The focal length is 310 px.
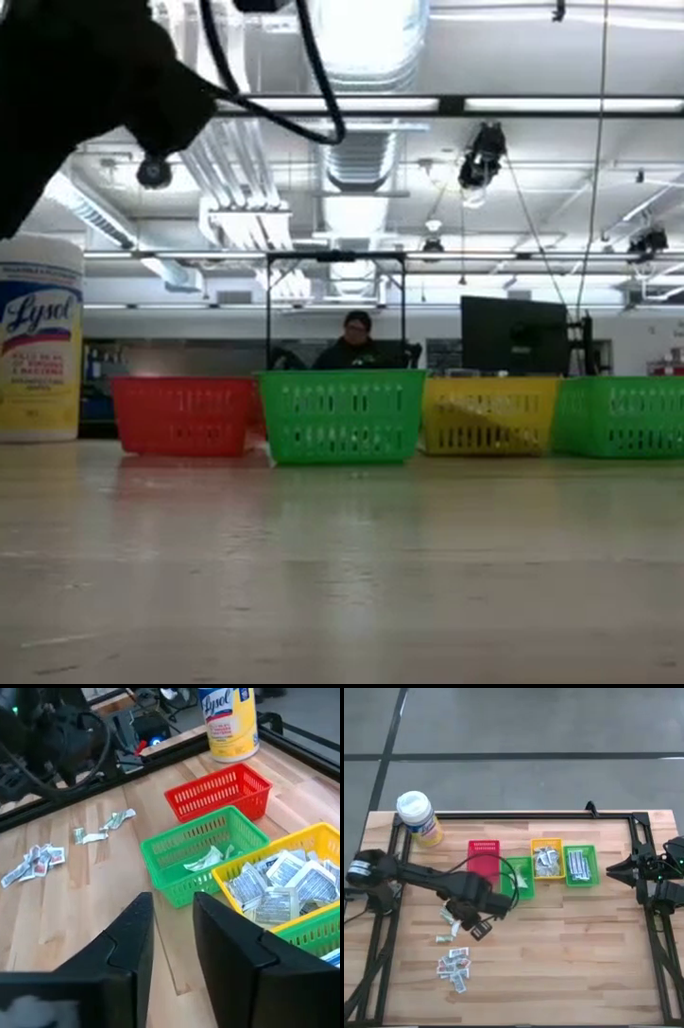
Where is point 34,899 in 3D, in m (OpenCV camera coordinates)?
(-0.235, 0.073, 0.515)

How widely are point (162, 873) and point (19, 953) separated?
240 mm

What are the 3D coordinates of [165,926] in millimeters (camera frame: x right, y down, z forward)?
(-6, 89, 400)

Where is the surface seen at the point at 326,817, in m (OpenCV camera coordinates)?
(0.234, -0.060, 0.472)

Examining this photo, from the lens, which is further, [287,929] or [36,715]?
[36,715]

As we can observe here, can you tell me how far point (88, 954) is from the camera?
6.3 centimetres

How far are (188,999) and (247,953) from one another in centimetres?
28.2

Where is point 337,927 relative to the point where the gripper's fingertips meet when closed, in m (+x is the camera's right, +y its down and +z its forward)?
(0.156, 0.048, 0.191)

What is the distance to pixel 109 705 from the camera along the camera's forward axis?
1.241 meters

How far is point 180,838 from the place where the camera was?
1.532ft

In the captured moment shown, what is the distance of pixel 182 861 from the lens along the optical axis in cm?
48.4

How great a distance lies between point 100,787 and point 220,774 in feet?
1.105

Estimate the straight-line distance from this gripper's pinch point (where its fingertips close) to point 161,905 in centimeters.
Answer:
32.4

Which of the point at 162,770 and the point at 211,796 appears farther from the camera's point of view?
the point at 162,770

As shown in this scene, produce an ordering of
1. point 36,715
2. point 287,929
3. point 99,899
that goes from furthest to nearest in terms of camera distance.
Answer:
point 99,899 → point 36,715 → point 287,929

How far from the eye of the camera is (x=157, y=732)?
221.2cm

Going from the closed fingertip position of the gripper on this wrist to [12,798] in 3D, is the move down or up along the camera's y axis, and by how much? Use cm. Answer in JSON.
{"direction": "up", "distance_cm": 9.5}

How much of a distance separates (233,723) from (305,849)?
0.357 m

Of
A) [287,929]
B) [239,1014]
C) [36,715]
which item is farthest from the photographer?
[36,715]

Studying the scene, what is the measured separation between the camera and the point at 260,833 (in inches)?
15.51

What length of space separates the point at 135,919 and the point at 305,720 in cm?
327.1

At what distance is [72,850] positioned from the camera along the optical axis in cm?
60.3

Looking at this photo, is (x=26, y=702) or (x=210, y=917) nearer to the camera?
(x=210, y=917)

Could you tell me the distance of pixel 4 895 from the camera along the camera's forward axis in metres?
0.551

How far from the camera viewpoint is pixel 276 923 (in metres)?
0.329

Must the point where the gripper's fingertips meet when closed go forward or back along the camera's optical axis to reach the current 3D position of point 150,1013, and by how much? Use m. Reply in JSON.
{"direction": "forward", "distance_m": 0.210}
